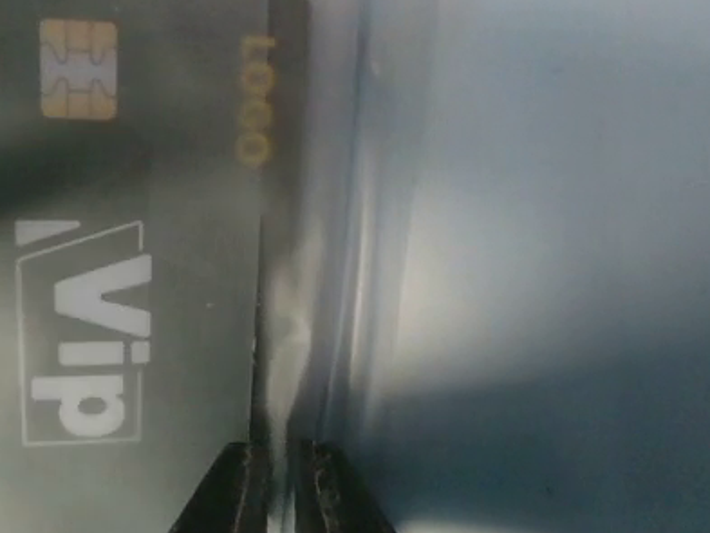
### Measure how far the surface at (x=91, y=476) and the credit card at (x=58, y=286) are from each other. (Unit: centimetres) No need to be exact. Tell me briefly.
Roughly 3 cm in a straight line.

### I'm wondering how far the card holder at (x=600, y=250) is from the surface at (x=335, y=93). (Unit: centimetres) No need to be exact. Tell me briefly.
My estimate is 4 cm.

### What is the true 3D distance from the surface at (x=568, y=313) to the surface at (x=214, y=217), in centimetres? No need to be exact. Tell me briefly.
Roughly 4 cm in a straight line.

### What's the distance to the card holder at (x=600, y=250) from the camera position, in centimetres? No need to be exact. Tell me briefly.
The card holder at (x=600, y=250) sits about 8 cm away.

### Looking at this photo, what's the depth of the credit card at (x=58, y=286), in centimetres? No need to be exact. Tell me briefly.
About 8 cm from the camera.

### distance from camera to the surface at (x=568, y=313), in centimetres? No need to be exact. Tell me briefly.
Approximately 8 cm.

